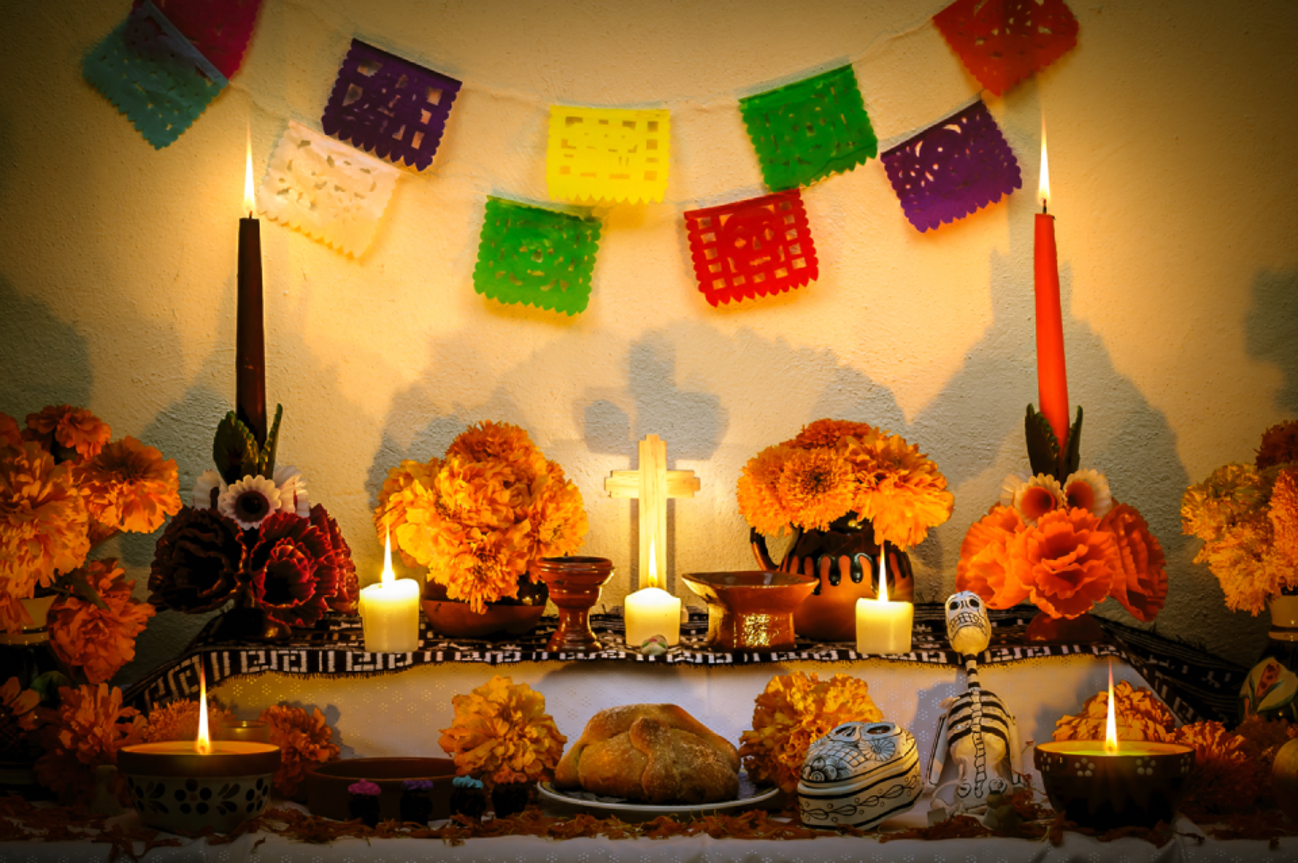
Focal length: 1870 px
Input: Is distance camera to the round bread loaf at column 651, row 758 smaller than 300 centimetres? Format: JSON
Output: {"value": true}
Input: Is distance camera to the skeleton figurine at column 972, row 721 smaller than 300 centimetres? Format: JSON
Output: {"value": true}
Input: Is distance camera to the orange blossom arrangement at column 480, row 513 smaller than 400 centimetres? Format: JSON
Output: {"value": true}
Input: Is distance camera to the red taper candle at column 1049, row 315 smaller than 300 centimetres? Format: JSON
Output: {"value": true}
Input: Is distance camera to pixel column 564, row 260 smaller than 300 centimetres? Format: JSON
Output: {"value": true}
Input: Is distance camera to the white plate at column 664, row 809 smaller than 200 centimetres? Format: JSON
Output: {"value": true}
